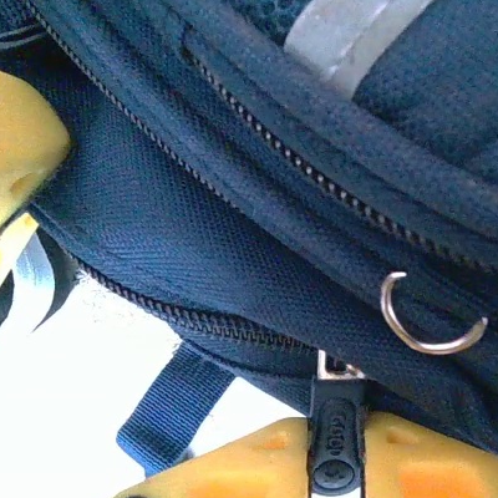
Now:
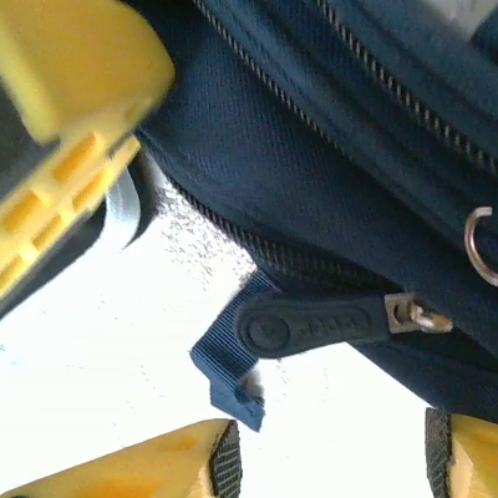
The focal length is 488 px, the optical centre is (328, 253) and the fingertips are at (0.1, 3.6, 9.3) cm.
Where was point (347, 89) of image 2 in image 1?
[245, 152]
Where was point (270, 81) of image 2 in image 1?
[166, 148]
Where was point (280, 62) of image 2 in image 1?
[171, 128]
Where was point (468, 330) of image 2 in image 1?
[403, 394]
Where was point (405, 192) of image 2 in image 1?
[316, 257]
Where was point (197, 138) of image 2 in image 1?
[97, 210]
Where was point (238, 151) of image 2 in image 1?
[142, 221]
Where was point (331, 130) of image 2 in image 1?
[234, 195]
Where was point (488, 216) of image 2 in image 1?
[403, 280]
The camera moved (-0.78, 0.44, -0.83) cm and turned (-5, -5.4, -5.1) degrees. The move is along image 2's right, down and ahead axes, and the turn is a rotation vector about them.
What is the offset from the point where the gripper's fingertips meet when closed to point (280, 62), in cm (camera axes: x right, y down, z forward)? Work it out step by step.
Same point in image 1: (171, 128)
Lens distortion: small
Without the rotation = (171, 128) rotated by (5, 5.4, 5.1) degrees = (230, 74)
Shift in x = 230 - 280 = -50 px
Pixels from centre = 230 - 328 = -98 px
Depth = (focal length * move right - pixels from centre * move ahead) / shift = (488 * (-0.78) - (-98) * (-0.83)) / (-50) = (-380.64 - 81.34) / (-50) = -461.98 / (-50) = 9.2 cm
Right of the camera = (x - centre x) * depth / focal length = (280 - 328) * 9.2 / 488 = -0.9 cm
Down from the camera = (y - centre y) * depth / focal length = (62 - 253) * 9.2 / 488 = -3.6 cm
Offset = (right, down, depth) - fingertips = (-0.9, -3.6, 9.2) - (0.1, 3.6, 9.3) = (-1.0, -7.2, -0.1) cm
Between the fingers? no
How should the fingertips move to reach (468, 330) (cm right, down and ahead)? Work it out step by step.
Same point in image 1: (403, 394)
Lens distortion: small
Without the rotation = (403, 394) rotated by (5, 5.4, 5.1) degrees = (438, 359)
Shift in x = 438 - 468 = -30 px
Pixels from centre = 438 - 328 = 110 px
Depth = (focal length * move right - pixels from centre * move ahead) / shift = (488 * (-0.78) - 110 * (-0.83)) / (-30) = (-380.64 - (-91.3)) / (-30) = -289.34 / (-30) = 9.6 cm
Right of the camera = (x - centre x) * depth / focal length = (468 - 328) * 9.6 / 488 = 2.8 cm
Down from the camera = (y - centre y) * depth / focal length = (330 - 253) * 9.6 / 488 = 1.5 cm
Offset = (right, down, depth) - fingertips = (2.8, 1.5, 9.6) - (0.1, 3.6, 9.3) = (2.7, -2.1, 0.3) cm
Between the fingers? maybe
